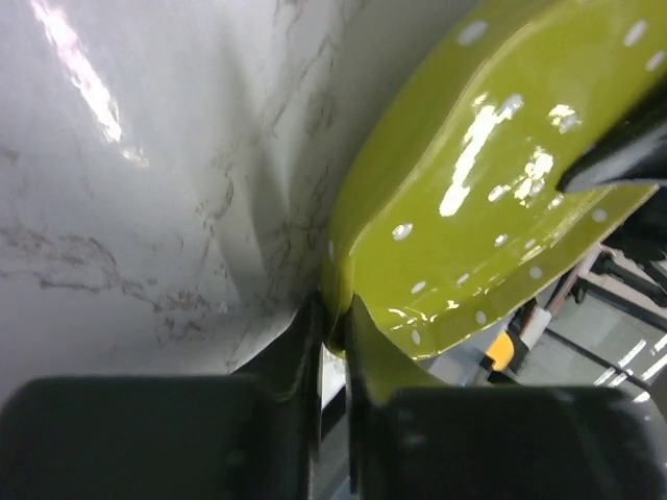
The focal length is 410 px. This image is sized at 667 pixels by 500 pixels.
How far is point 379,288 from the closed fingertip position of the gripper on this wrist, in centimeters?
2.4

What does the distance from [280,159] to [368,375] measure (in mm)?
56

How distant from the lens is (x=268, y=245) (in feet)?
0.38

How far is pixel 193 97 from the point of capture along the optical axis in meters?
0.08

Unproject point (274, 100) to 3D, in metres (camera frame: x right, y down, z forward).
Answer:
(-0.015, -0.034, 0.091)

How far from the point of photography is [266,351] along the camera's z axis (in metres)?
0.09

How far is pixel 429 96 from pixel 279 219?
5.1 cm

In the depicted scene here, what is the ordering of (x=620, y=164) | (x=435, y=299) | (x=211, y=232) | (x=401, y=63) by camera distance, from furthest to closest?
(x=435, y=299)
(x=620, y=164)
(x=401, y=63)
(x=211, y=232)

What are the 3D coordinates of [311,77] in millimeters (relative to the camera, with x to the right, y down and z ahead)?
(-7, -41, 96)

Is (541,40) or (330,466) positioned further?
(330,466)

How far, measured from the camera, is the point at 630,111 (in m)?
0.16

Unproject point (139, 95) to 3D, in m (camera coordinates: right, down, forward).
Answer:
(-0.034, -0.026, 0.068)

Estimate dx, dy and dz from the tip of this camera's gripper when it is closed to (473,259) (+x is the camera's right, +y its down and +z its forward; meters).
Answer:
(0.067, -0.015, 0.050)

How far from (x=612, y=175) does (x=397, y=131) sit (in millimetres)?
122

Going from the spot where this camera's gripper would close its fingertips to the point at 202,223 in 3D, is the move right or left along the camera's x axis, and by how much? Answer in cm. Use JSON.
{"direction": "left", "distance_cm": 2.9}

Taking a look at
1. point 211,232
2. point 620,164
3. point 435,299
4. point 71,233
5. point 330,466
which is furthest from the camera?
point 330,466

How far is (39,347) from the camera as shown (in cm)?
7.6

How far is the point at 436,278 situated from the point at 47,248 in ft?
0.51

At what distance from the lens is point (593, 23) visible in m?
0.12

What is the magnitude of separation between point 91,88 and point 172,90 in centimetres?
1.4

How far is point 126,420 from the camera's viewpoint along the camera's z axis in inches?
1.26

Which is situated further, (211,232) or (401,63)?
(401,63)

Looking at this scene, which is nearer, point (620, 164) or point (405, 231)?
point (405, 231)

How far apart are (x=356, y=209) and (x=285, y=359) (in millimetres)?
44

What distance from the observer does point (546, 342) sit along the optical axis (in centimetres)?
383.2

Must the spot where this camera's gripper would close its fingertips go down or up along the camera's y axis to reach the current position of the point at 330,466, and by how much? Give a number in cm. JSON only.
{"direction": "down", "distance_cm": 13.0}

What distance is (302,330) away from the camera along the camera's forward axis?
0.11m
